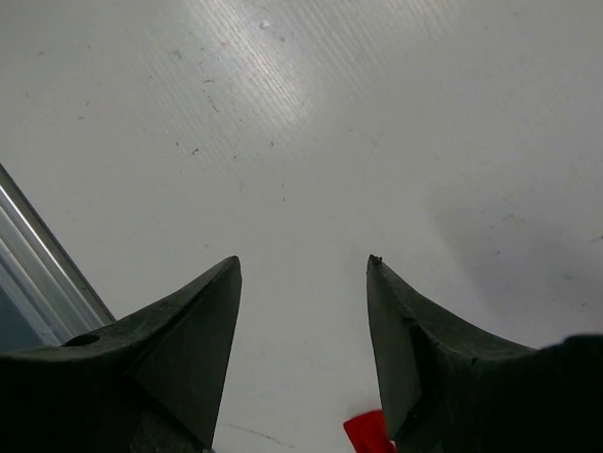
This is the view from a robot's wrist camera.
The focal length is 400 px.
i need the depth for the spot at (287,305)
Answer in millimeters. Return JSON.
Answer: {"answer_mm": 314}
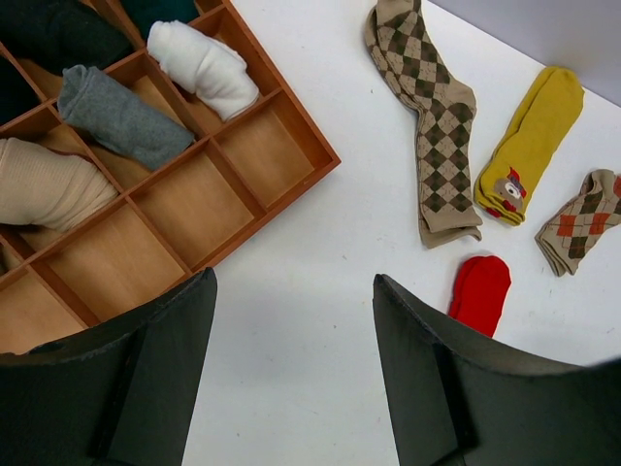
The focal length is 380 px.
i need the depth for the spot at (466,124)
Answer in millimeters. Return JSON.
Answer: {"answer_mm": 471}
